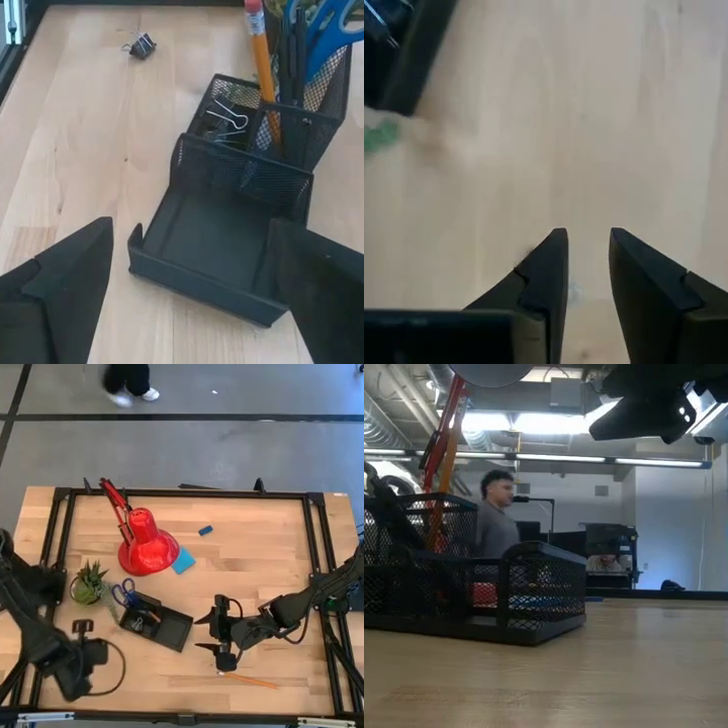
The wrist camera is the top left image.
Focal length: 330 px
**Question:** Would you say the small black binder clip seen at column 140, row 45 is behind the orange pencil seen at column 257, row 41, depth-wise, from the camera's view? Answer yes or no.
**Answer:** yes

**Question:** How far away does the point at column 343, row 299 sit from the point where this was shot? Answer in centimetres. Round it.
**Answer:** 7 centimetres

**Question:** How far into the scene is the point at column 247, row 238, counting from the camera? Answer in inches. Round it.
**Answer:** 10 inches

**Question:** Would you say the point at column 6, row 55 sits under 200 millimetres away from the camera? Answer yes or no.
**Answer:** no

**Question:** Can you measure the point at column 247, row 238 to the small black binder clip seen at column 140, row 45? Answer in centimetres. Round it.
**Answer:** 27 centimetres

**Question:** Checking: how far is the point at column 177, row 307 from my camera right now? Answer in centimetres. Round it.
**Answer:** 23 centimetres

